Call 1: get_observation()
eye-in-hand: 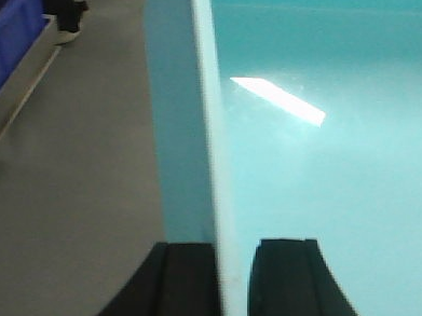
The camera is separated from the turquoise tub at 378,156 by 22.6 cm.
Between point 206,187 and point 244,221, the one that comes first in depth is point 206,187.
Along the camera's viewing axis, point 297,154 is 22.3 cm out.
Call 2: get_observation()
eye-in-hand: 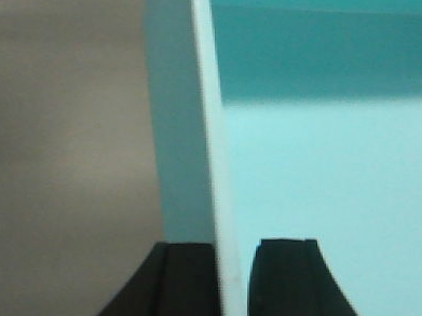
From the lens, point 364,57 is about 24.3 cm away.
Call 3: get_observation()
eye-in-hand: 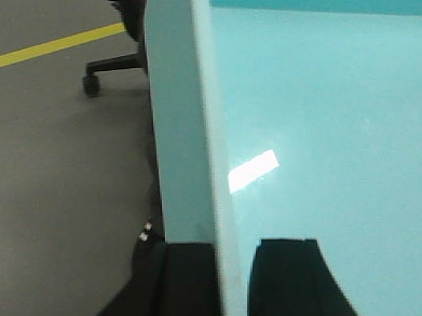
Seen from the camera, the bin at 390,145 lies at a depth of 22.9 cm.
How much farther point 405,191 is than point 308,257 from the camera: 12.4 cm.
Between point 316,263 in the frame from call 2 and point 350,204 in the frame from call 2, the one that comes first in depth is point 316,263 in the frame from call 2.
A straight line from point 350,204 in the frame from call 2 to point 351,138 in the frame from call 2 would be 3.1 cm long.
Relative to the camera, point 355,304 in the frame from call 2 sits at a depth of 21.0 cm.
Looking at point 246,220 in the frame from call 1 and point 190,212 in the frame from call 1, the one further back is point 246,220 in the frame from call 1.
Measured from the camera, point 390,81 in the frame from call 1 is 24.1 cm away.
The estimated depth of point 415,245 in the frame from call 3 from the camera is 21.9 cm.
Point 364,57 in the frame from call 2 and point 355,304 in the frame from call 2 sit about 10.9 cm from each other.
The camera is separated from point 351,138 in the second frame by 23.1 cm.
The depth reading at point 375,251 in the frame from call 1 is 20.9 cm.
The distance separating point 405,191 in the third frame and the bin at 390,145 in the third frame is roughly 2.0 cm.
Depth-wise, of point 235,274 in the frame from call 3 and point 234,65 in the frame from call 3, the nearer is point 235,274 in the frame from call 3.
